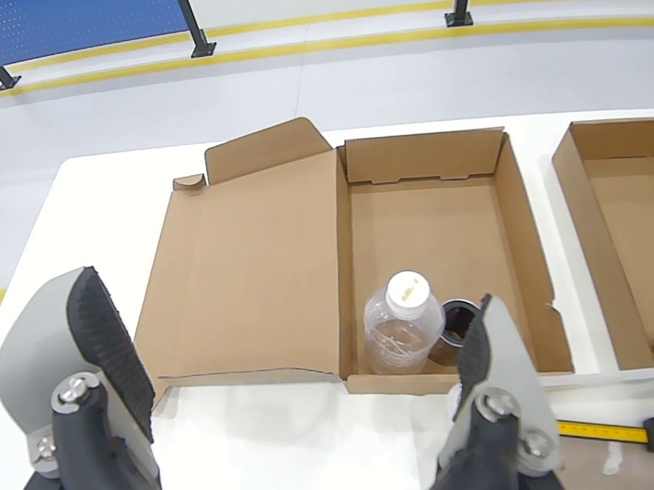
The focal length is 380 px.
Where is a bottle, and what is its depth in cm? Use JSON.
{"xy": [405, 319], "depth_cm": 28.4}
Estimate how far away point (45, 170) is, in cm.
191.9
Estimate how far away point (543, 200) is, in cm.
49.6
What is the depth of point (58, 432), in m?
0.08
